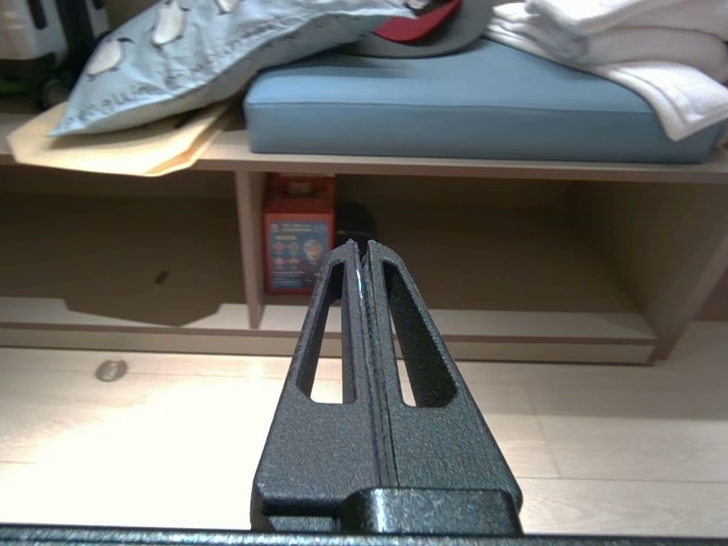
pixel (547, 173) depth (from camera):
76.4 centimeters.
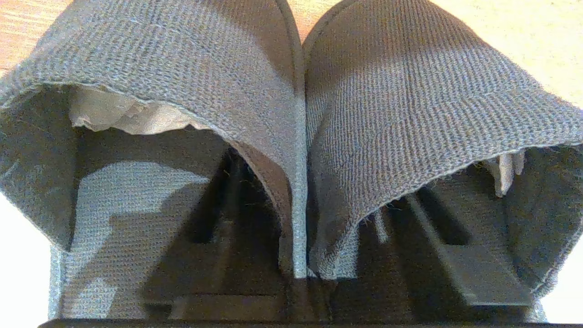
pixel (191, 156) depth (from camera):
13.4 centimeters.
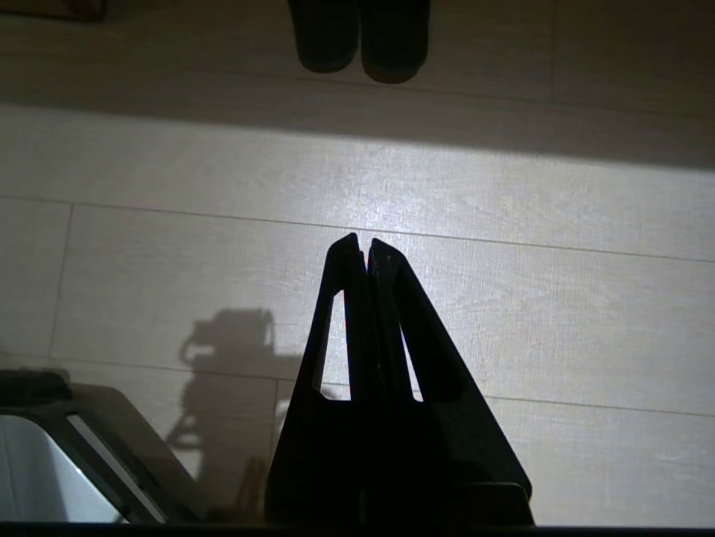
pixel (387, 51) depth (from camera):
60.7 centimeters.
